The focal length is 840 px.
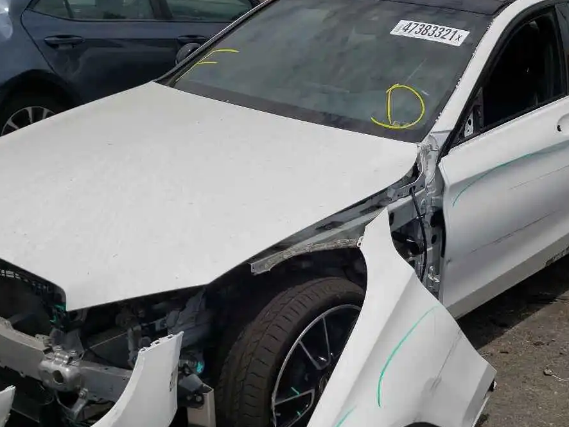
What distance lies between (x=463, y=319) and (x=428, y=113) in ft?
4.43

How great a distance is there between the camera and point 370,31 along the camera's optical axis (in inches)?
155

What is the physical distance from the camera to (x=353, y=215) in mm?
3010

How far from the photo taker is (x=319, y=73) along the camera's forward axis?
3.85m

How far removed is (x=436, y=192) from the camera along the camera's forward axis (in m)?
3.29

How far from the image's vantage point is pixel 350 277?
3.14m

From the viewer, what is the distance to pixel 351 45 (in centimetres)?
392

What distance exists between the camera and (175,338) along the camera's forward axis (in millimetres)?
2501

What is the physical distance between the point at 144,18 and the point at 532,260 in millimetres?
3801

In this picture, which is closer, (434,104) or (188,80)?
(434,104)

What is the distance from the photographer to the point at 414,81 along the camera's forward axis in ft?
11.9

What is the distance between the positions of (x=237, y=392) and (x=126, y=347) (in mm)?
392

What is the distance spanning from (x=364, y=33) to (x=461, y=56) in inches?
20.3

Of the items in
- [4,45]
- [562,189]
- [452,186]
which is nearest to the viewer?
[452,186]

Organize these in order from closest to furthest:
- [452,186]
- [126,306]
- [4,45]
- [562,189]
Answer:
1. [126,306]
2. [452,186]
3. [562,189]
4. [4,45]

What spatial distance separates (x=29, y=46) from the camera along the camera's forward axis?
5.75 m

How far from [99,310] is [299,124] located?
1.30 m

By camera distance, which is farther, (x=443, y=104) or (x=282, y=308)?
(x=443, y=104)

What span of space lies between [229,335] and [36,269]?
660mm

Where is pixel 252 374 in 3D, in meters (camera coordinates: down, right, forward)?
(0.53, -0.10, 2.71)

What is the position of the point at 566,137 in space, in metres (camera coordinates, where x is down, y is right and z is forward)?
(-0.36, 1.34, 3.98)

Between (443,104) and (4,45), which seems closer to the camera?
(443,104)

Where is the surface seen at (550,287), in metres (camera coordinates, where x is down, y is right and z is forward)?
(0.43, 1.54, 4.77)
